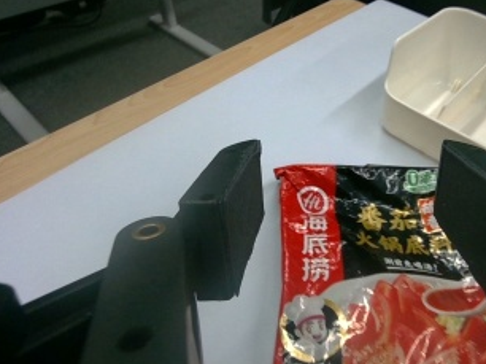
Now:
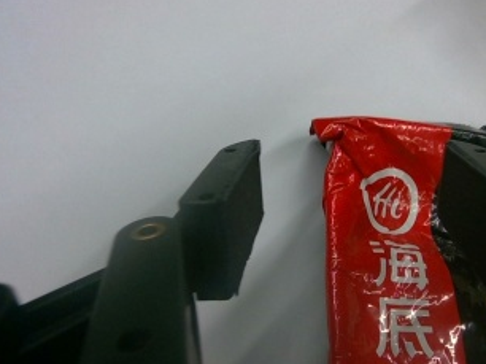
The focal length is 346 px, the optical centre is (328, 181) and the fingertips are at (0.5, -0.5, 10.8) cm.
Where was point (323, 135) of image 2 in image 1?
[277, 175]
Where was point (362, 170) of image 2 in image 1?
[297, 188]
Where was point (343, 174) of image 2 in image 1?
[288, 190]
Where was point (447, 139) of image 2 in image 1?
[336, 168]
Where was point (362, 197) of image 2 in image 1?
[298, 199]
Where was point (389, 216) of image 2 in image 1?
[313, 208]
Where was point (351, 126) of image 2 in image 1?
[289, 167]
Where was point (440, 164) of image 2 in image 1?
[334, 180]
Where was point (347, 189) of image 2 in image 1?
[290, 197]
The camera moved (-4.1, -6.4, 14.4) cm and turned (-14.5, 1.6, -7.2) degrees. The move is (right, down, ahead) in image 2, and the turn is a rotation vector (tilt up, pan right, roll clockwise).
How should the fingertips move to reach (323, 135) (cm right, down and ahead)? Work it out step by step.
Same point in image 1: (277, 175)
Lens distortion: small
With the camera's turn undone = (277, 175) rotated by (14.5, -1.6, 7.2) degrees = (272, 78)
Disparity in y = 78 - 135 = -57 px
Pixels from centre = 78 - 181 = -103 px
Depth = (focal length * move down - pixels from centre * move ahead) / disparity = (346 * (-6.4) - (-103) * 14.4) / (-57) = (-2214.4 - (-1483.2)) / (-57) = -731.2 / (-57) = 12.8 cm
Right of the camera = (x - centre x) * depth / focal length = (323 - 328) * 12.8 / 346 = -0.2 cm
Down from the camera = (y - centre y) * depth / focal length = (135 - 181) * 12.8 / 346 = -1.7 cm
From the fingertips = (right, down, depth) - fingertips = (-0.2, -1.7, 12.8) - (0.5, -0.5, 10.8) = (-0.7, -1.2, 2.0) cm
If I closed now, would that point be between the fingertips? no
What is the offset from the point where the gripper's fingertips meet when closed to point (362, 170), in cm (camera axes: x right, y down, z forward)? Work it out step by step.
Same point in image 1: (297, 188)
Lens distortion: small
With the camera's turn undone = (297, 188) rotated by (14.5, -1.6, 7.2) degrees = (291, 94)
Disparity in y = 94 - 170 = -76 px
Pixels from centre = 94 - 181 = -87 px
Depth = (focal length * move down - pixels from centre * move ahead) / disparity = (346 * (-6.4) - (-87) * 14.4) / (-76) = (-2214.4 - (-1252.8)) / (-76) = -961.6 / (-76) = 12.7 cm
Right of the camera = (x - centre x) * depth / focal length = (362 - 328) * 12.7 / 346 = 1.2 cm
Down from the camera = (y - centre y) * depth / focal length = (170 - 181) * 12.7 / 346 = -0.4 cm
From the fingertips = (right, down, depth) - fingertips = (1.2, -0.4, 12.7) - (0.5, -0.5, 10.8) = (0.7, 0.1, 1.9) cm
If I closed now, would that point be between the fingertips? no
